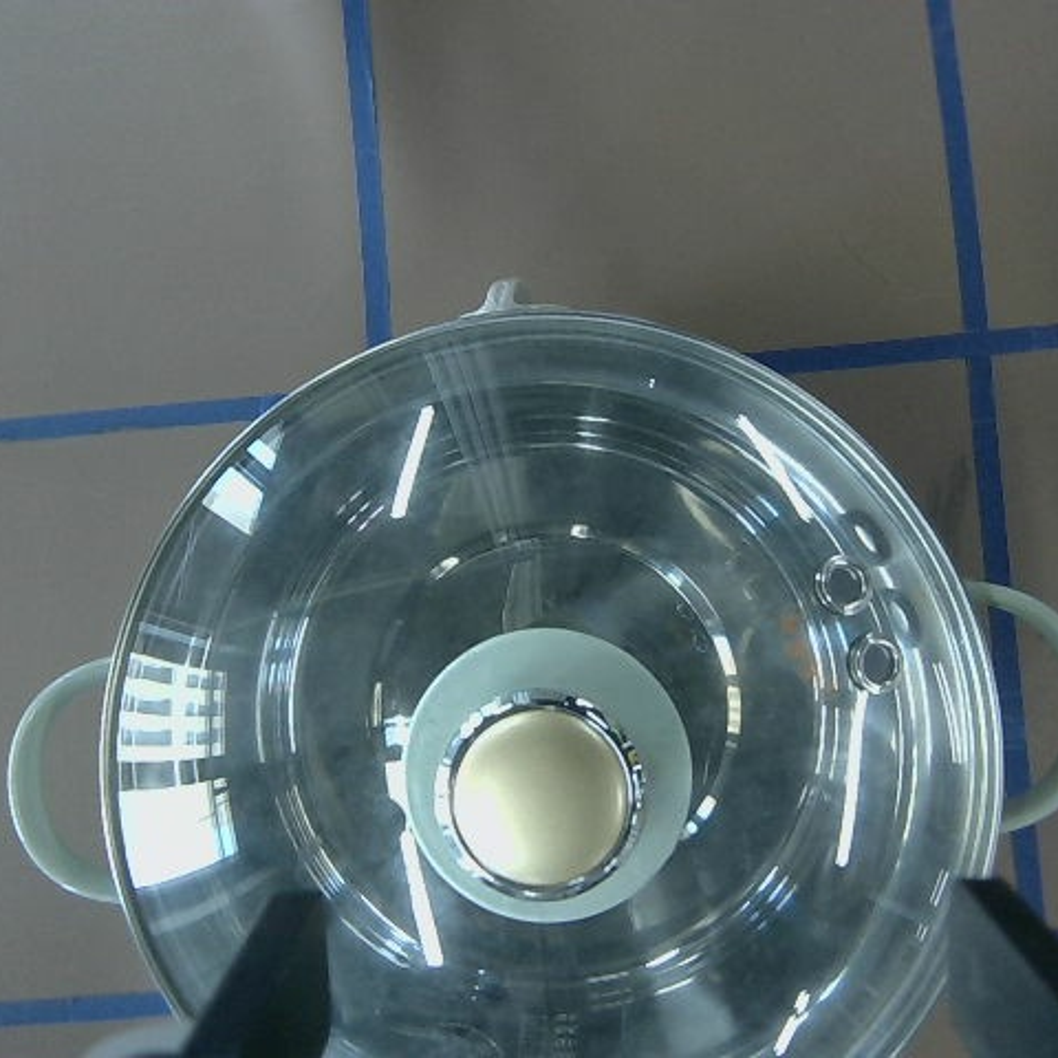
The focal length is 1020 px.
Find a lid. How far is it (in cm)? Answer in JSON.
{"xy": [545, 644], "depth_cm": 23.9}
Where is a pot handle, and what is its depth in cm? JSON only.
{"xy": [91, 880], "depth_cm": 29.3}
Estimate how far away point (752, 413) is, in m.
0.278
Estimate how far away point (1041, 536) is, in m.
0.405
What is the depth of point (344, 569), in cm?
30.1
